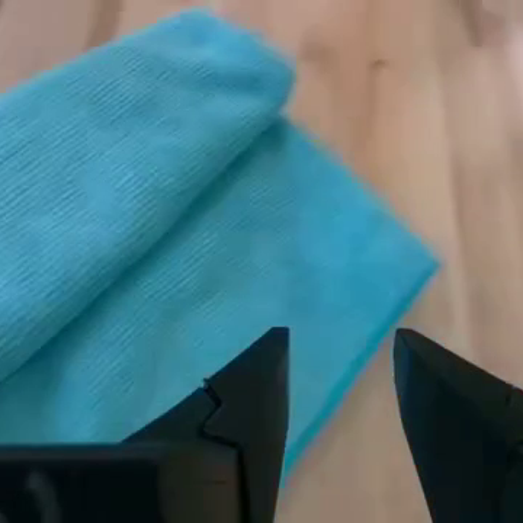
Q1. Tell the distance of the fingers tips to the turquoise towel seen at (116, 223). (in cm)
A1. 9.2cm

